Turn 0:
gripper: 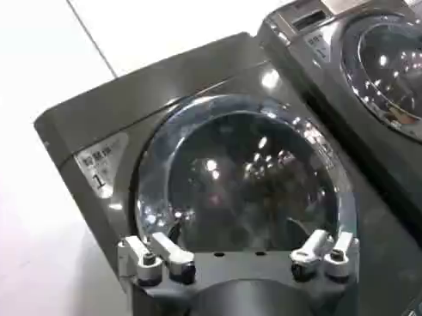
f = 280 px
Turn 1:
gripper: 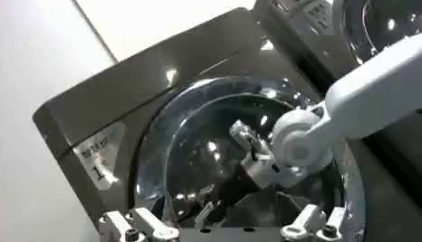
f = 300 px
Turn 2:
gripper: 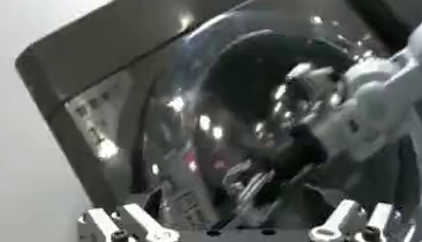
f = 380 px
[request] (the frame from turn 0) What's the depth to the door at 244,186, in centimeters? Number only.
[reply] 69.6
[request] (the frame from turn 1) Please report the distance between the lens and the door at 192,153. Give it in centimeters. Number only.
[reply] 69.6
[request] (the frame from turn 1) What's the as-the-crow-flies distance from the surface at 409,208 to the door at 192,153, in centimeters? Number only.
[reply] 54.9
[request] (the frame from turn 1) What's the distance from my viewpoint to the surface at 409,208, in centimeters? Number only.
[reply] 72.9
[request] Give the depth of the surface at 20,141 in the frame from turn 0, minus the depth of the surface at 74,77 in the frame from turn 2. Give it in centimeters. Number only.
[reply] 64.0
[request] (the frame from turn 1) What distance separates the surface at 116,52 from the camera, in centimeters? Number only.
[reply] 157.3
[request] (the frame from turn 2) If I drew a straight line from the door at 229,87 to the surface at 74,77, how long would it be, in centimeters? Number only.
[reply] 27.3
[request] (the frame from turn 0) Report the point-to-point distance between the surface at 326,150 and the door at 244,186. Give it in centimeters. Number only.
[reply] 21.6
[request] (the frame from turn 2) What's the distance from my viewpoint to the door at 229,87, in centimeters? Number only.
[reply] 66.7
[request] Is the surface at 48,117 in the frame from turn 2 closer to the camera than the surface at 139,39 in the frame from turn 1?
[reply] Yes.
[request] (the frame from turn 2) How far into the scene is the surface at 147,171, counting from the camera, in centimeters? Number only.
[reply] 62.9
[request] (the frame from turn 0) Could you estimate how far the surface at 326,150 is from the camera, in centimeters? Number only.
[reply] 67.8
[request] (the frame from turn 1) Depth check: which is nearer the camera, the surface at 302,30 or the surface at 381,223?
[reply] surface at 381,223
